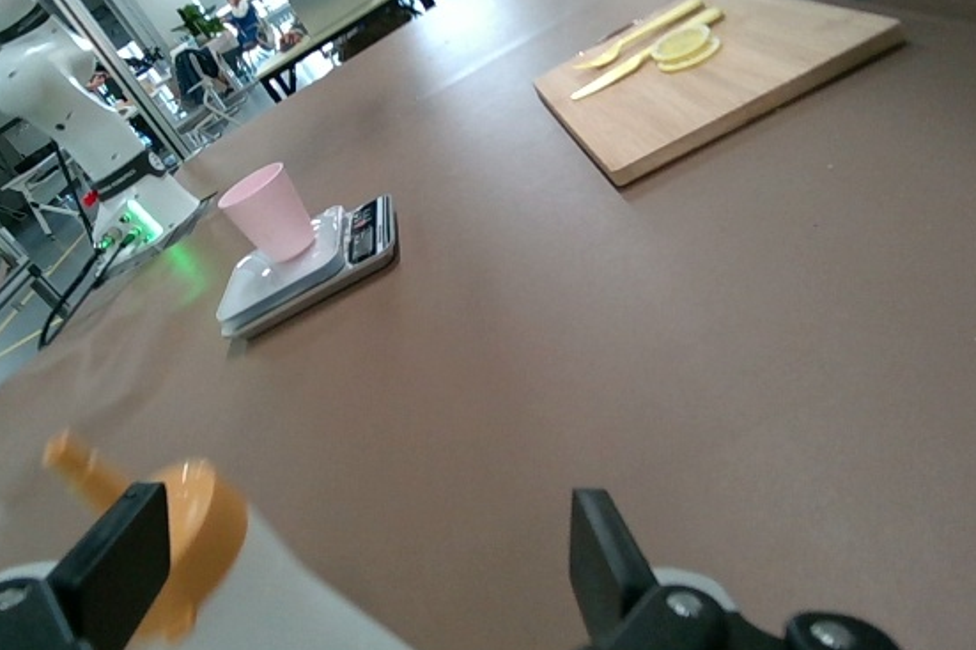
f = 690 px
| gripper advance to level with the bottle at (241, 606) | 43 mm |
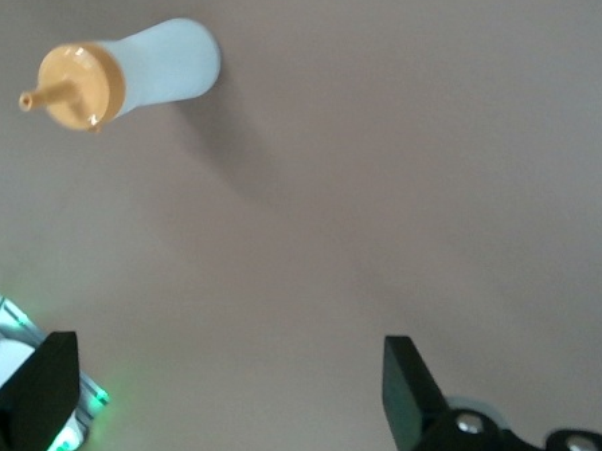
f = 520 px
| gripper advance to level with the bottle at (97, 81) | 166 mm |
